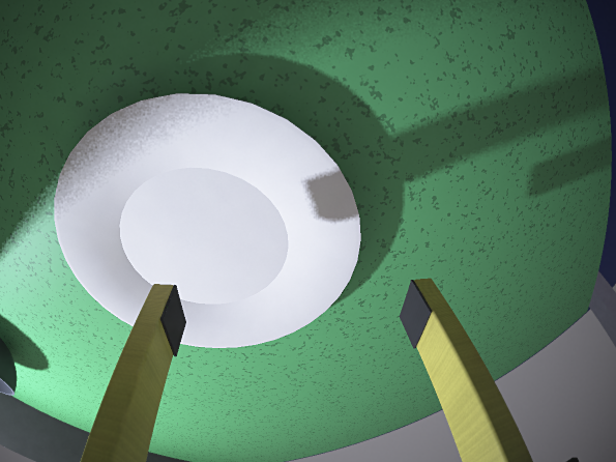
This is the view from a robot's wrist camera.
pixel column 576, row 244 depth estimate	24 centimeters
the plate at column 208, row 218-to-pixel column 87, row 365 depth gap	9 centimeters
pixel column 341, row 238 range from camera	16 centimeters
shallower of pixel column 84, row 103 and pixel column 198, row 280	pixel column 84, row 103
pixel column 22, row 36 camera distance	7 centimeters
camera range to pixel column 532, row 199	19 centimeters
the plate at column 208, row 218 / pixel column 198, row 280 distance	5 centimeters
